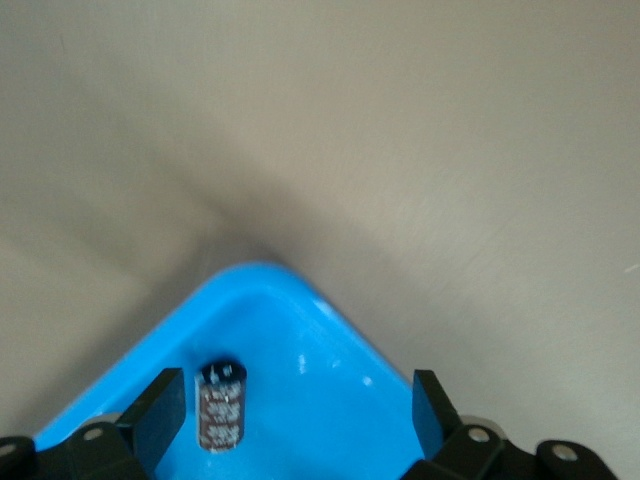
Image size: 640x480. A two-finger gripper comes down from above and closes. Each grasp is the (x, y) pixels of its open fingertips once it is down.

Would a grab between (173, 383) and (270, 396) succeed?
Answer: Yes

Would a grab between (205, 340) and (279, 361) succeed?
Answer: No

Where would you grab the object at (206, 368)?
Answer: [[184, 397], [265, 396]]

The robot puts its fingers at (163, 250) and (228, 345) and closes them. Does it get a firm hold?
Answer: Yes

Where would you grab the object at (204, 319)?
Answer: [[230, 235], [233, 319]]

